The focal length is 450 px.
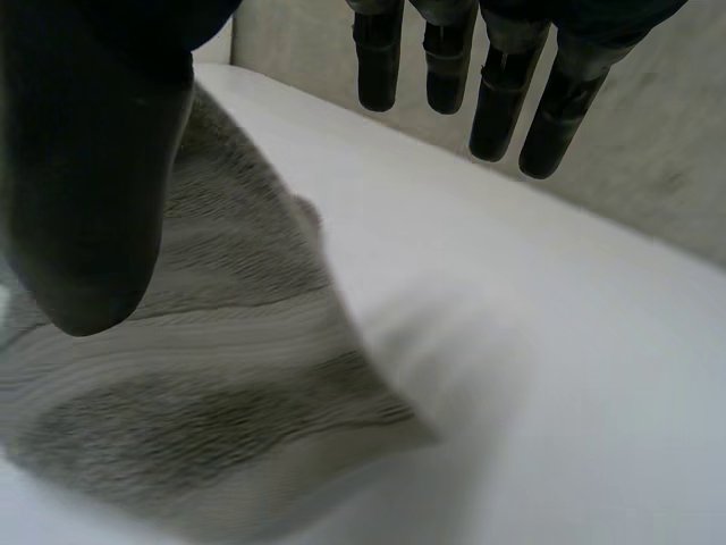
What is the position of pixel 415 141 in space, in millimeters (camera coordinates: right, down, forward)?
(87, -196, 690)

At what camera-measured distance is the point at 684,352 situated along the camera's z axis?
354mm

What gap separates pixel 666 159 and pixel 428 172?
0.913 ft

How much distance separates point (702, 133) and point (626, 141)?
2.89 inches

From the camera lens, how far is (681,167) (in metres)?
0.51

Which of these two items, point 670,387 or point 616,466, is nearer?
point 616,466

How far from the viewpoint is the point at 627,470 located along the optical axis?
0.822 ft

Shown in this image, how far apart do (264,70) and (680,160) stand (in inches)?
27.23

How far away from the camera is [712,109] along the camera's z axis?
1.580 feet

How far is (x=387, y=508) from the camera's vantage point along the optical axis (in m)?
0.20

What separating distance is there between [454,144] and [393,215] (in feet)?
0.92

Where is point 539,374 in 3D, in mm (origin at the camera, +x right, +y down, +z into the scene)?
(122, 71, 301)

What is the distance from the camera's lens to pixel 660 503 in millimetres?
237

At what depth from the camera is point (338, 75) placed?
2.468ft

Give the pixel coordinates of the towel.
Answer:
(217, 385)

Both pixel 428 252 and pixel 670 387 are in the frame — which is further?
pixel 428 252

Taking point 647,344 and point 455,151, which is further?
point 455,151

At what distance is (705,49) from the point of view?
0.47 metres
